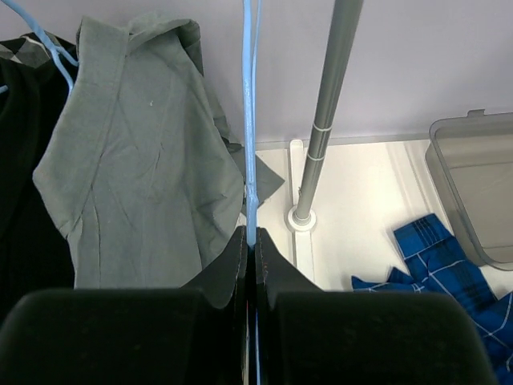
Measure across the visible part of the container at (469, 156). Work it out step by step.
True span ≈ 29.6 cm
Opposite edges: (469, 111), (469, 259)
Span in the image = 259 - 111 = 148 px
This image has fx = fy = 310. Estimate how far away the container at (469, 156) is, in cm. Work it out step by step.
Depth = focal length * true span / span in the image = 310 * 29.6 / 148 = 62.0 cm
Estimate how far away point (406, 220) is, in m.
0.626
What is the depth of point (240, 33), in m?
0.471
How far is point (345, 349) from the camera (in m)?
0.035
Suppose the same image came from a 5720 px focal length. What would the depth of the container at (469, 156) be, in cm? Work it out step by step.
Depth = focal length * true span / span in the image = 5720 * 29.6 / 148 = 1144.0 cm
